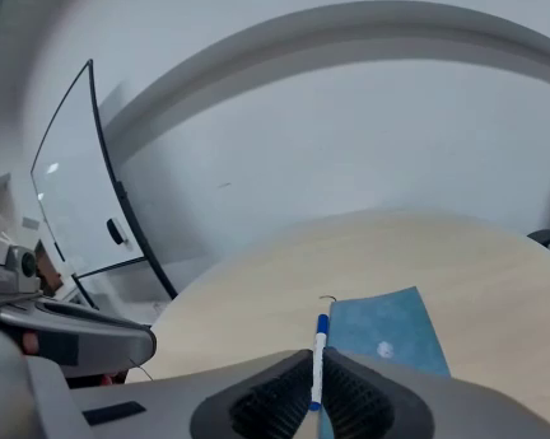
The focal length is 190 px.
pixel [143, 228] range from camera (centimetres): 120
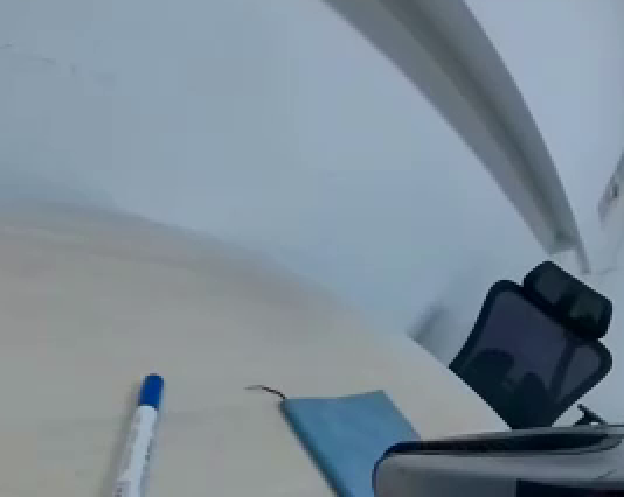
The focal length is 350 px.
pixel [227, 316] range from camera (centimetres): 46
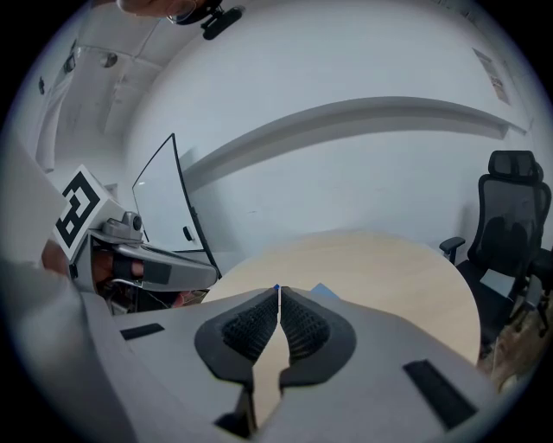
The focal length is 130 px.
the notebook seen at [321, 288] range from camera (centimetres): 40
